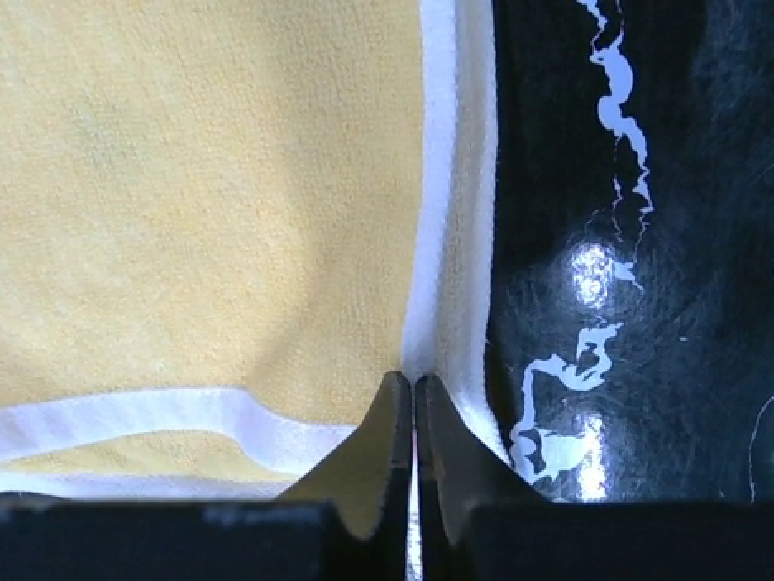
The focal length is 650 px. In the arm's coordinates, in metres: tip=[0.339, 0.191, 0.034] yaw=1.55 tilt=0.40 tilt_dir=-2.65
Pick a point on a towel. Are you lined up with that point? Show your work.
Towel: pixel (192, 131)
Going straight down, the gripper lands at: (421, 368)
Error right in the picture ≈ -0.052 m
Error up in the picture ≈ 0.053 m
Picture right, in the arm's axes = (cos(yaw), sin(yaw)) = (cos(1.55), sin(1.55)) = (0.021, 1.000)
Picture up, in the arm's axes = (-sin(yaw), cos(yaw)) = (-1.000, 0.021)
Move = error right × picture right + error up × picture up = -0.052 × (0.021, 1.000) + 0.053 × (-1.000, 0.021) = (-0.054, -0.051) m
Target = tip + move = (0.339, 0.191) + (-0.054, -0.051) = (0.285, 0.140) m
Distance to move = √((-0.054)² + (-0.051)²) = 0.074 m
Lined up (within 0.02 m)? 0.074 ≥ 0.02, so no
